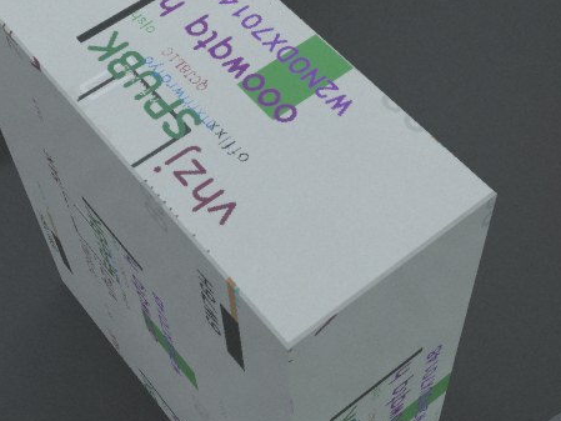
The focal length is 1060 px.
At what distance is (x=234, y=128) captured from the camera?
243 millimetres

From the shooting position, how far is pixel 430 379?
0.302 metres

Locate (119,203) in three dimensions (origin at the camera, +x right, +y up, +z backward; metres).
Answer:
(-0.041, 0.002, -0.266)

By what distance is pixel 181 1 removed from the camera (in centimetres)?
26.4

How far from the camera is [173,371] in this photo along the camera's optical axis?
343mm

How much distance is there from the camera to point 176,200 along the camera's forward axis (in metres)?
0.232

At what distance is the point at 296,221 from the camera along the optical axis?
22.8 centimetres

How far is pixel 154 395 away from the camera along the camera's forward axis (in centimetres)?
41.1

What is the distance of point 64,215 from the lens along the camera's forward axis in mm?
348

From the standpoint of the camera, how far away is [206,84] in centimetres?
25.0
